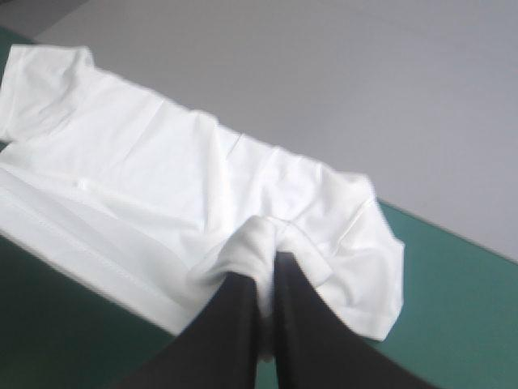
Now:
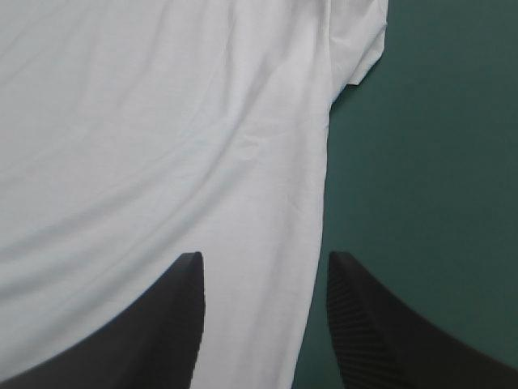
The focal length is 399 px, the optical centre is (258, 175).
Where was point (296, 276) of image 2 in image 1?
out of view
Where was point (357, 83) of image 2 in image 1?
out of view
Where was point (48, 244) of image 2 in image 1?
out of view
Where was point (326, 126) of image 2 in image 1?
out of view
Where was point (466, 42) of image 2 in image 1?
out of view
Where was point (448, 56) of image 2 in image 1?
out of view
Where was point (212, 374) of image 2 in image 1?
out of view
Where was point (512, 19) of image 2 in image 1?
out of view
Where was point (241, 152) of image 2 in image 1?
out of view
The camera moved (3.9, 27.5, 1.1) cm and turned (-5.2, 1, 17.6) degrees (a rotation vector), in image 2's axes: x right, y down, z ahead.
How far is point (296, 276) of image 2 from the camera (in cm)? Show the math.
Same point in image 1: out of view, so can't triangulate
Estimated depth ≈ 29.2 cm
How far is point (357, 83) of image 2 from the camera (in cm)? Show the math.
Same point in image 1: out of view, so can't triangulate
Estimated depth ≈ 37.7 cm
